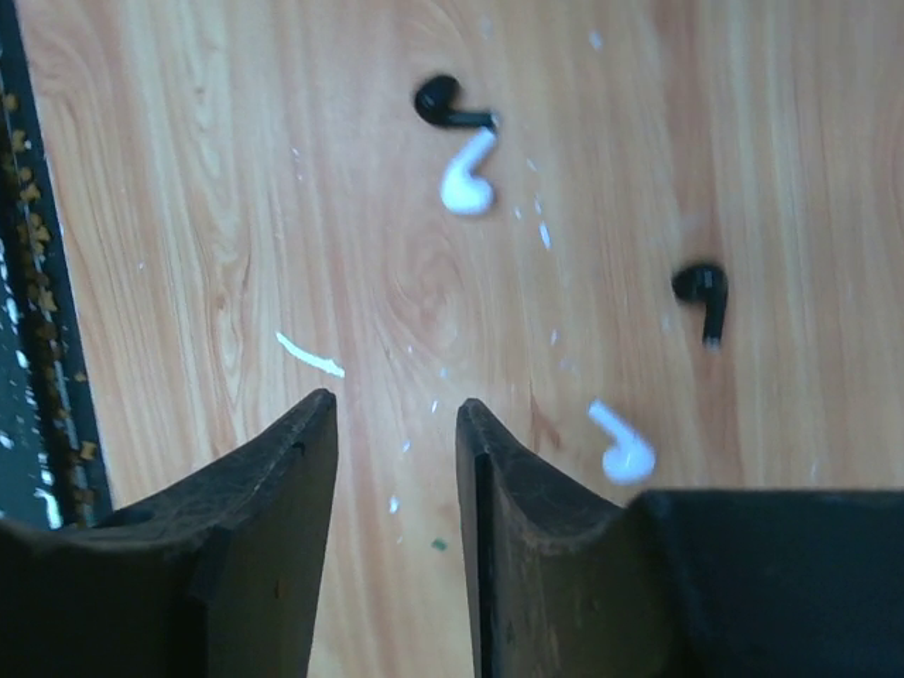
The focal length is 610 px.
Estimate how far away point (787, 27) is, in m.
0.202
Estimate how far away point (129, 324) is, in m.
0.271
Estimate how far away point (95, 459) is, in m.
0.296
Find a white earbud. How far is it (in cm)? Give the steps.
Position in the image: (468, 197)
Edge pixels: (465, 215), (469, 140)
Apparent size = √((469 − 465)² + (215 − 140)²) = 75 px
Physical size ≈ 2.8 cm
Depth = focal length × physical size / apparent size = 610 × 2.8 / 75 = 22.8 cm
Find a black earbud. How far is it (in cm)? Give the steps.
Position in the image: (435, 98)
Edge pixels: (454, 128), (455, 80)
Apparent size = √((455 − 454)² + (128 − 80)²) = 48 px
Physical size ≈ 1.7 cm
Depth = focal length × physical size / apparent size = 610 × 1.7 / 48 = 21.6 cm
